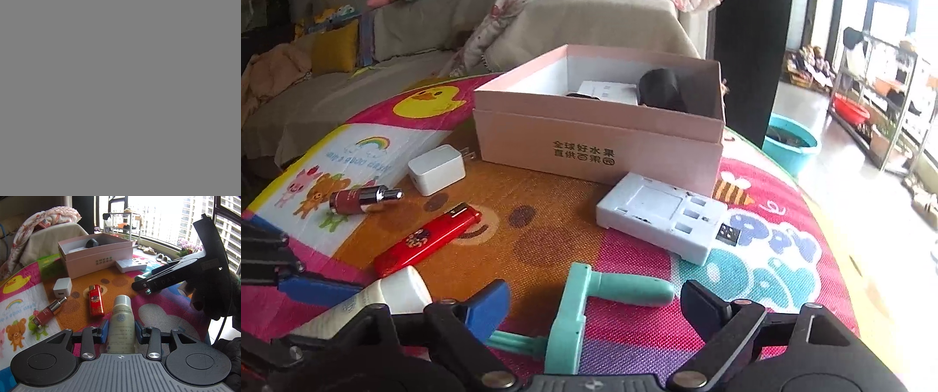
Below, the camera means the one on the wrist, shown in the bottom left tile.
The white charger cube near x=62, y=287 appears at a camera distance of 20 cm.
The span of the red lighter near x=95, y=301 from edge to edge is 2 cm.
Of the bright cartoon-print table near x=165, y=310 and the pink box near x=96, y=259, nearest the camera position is the bright cartoon-print table.
